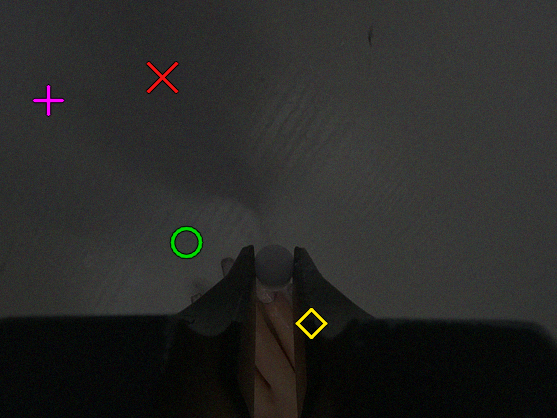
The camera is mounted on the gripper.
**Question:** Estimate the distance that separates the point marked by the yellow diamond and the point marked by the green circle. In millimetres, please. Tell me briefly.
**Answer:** 116 mm or so.

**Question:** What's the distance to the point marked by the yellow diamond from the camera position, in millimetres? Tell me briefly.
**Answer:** Estimated at 71 mm.

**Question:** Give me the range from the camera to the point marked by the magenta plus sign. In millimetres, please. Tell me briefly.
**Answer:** Somewhere near 130 mm.

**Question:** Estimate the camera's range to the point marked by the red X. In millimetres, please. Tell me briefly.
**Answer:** Around 135 mm.

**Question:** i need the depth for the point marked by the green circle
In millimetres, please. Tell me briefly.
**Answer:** 173 mm, roughly.

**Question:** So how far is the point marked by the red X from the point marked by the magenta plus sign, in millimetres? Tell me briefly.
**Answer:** About 44 mm, straight-line.

